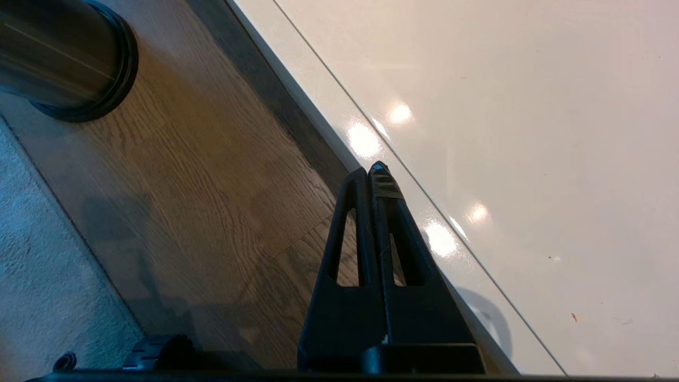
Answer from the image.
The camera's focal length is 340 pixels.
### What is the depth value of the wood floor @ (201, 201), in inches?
approx. 24.0 inches

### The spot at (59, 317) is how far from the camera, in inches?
approx. 24.2 inches

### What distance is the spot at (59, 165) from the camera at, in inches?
approx. 24.8 inches

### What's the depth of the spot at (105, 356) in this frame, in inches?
approx. 23.8 inches

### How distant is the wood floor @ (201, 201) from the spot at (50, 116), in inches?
approx. 13.2 inches

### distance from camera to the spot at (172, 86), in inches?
approx. 24.5 inches

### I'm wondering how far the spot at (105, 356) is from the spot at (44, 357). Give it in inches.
approx. 4.4 inches

